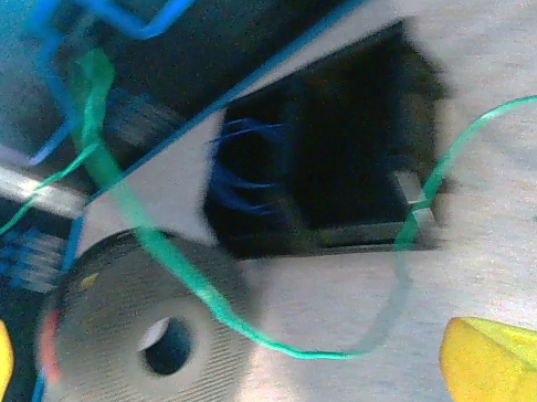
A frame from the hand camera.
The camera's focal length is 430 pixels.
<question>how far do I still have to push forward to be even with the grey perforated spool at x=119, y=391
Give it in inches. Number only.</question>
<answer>7.0</answer>
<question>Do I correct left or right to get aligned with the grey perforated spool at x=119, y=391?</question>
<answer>left</answer>
